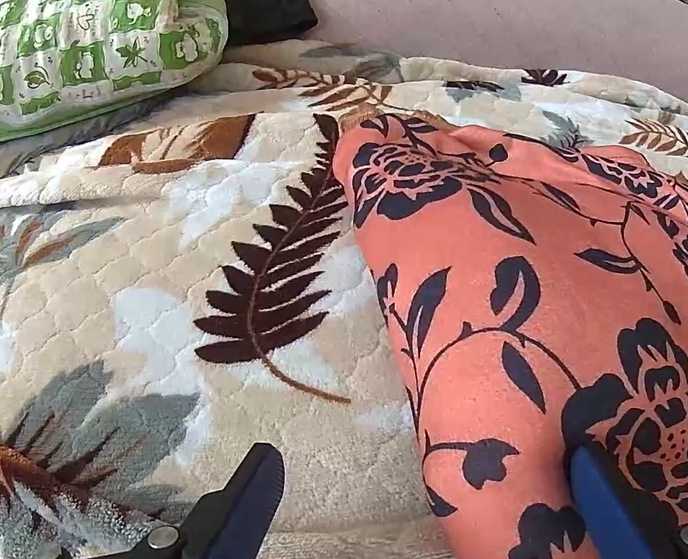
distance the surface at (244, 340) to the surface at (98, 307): 0.089 m
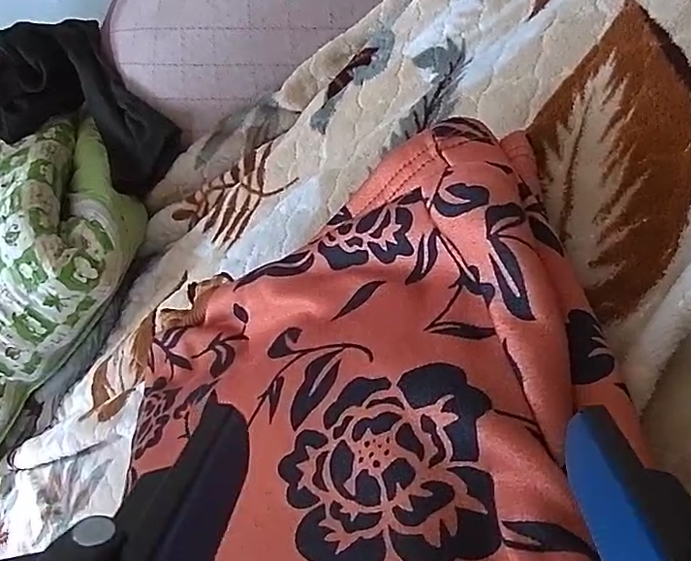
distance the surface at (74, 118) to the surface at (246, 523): 0.595 m
